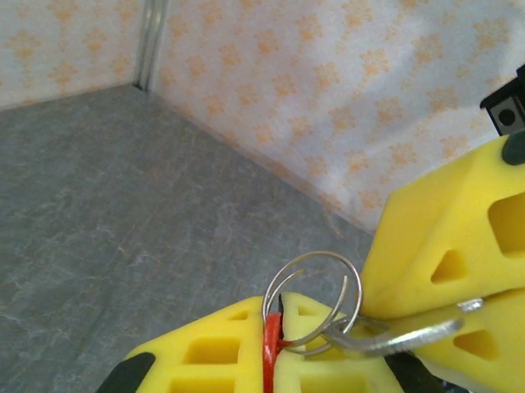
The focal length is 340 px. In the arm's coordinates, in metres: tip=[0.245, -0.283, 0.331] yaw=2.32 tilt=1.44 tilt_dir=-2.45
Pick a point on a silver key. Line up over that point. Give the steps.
Silver key: pixel (411, 337)
Going straight down, the gripper lands: below the image
Offset right in the image ≈ 0.009 m
Offset up in the image ≈ -0.026 m (measured in the arm's xy plane; from this camera angle, the point appears above the landing spot)
Image right, in the arm's axes = (cos(yaw), sin(yaw)) = (cos(2.32), sin(2.32)) = (-0.681, 0.732)
Image up, in the arm's axes = (-sin(yaw), cos(yaw)) = (-0.732, -0.681)
Move = offset right · image right + offset up · image up = 0.009 · (-0.681, 0.732) + (-0.026) · (-0.732, -0.681) = (0.013, 0.024) m
New position = tip + move = (0.245, -0.283) + (0.013, 0.024) = (0.258, -0.259) m
Distance to move = √(0.013² + 0.024²) = 0.027 m
Already lined up (within 0.02 m)? 0.027 ≥ 0.02, so no
